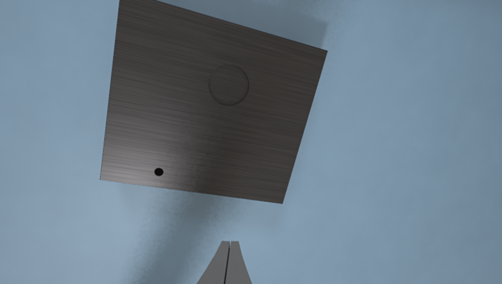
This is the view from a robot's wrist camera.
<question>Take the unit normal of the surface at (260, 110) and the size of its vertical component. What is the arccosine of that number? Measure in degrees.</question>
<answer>0 degrees.</answer>
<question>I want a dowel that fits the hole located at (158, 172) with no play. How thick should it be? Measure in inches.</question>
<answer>0.3 in.</answer>
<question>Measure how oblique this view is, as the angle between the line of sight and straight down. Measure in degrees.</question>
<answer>19 degrees.</answer>
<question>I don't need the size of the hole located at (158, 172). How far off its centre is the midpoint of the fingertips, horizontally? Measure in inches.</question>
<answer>2.2 in.</answer>
